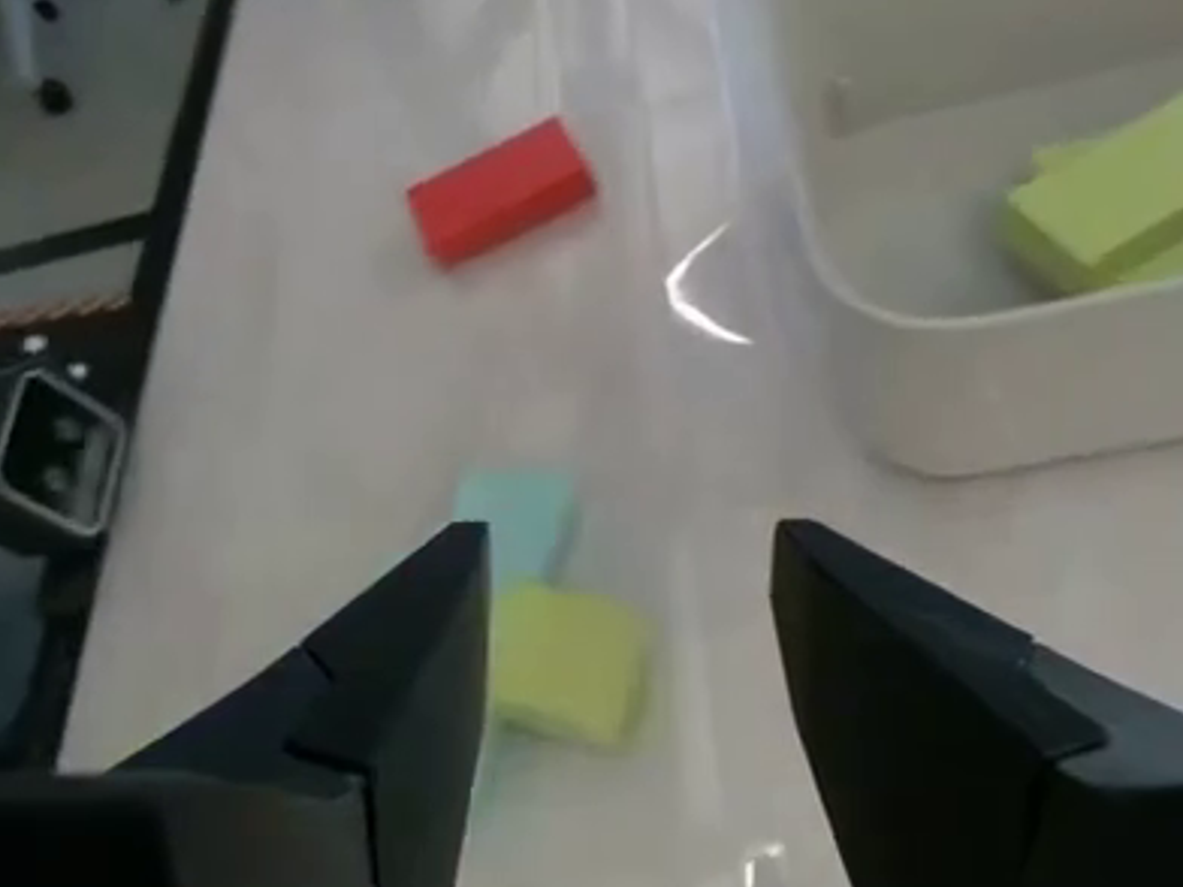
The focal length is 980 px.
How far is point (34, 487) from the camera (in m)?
0.292
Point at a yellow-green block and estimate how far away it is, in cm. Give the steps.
Position in the image: (571, 638)
Opposite edges: (550, 734), (579, 595)
Size in the image = √((579 - 550)² + (734 - 595)²) = 142 px
Real size ≈ 3.3 cm
Distance = focal length · real size / size in the image = 980 · 3.3 / 142 = 22.8 cm
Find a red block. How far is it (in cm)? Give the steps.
Position in the image: (517, 185)
Opposite edges: (420, 232), (580, 154)
Size in the image = √((580 - 420)² + (232 - 154)²) = 178 px
Real size ≈ 5.9 cm
Distance = focal length · real size / size in the image = 980 · 5.9 / 178 = 32.5 cm
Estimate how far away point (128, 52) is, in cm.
207.4
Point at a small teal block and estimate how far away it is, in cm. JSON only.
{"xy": [511, 499], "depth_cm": 26.5}
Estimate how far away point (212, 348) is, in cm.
34.9
